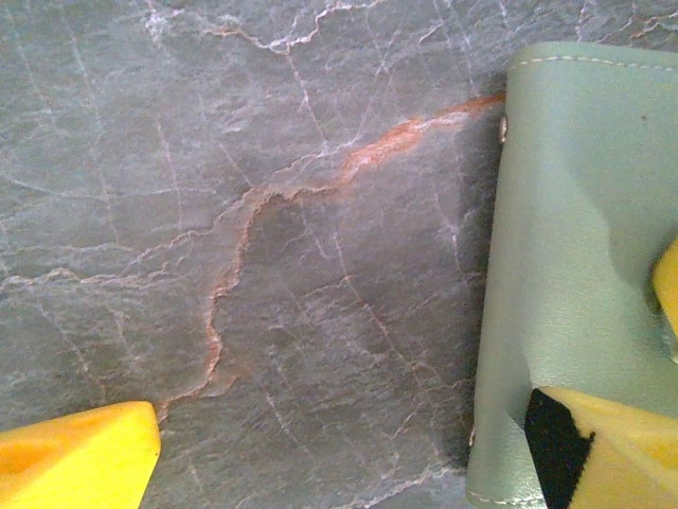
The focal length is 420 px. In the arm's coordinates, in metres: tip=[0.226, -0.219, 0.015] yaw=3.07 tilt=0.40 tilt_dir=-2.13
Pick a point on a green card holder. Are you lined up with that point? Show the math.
Green card holder: pixel (572, 234)
Spot straight below the gripper: (333, 396)
Error right in the picture ≈ 0.053 m
Error up in the picture ≈ 0.039 m
Picture right, in the arm's axes = (cos(yaw), sin(yaw)) = (cos(3.07), sin(3.07)) = (-0.997, 0.072)
Picture up, in the arm's axes = (-sin(yaw), cos(yaw)) = (-0.072, -0.997)
Move = error right · picture right + error up · picture up = 0.053 · (-0.997, 0.072) + 0.039 · (-0.072, -0.997) = (-0.056, -0.035) m
Goal = tip + move = (0.226, -0.219) + (-0.056, -0.035) = (0.170, -0.254) m
Distance to move = √((-0.056)² + (-0.035)²) = 0.066 m
Lined up (within 0.02 m)? 0.066 ≥ 0.02, so no
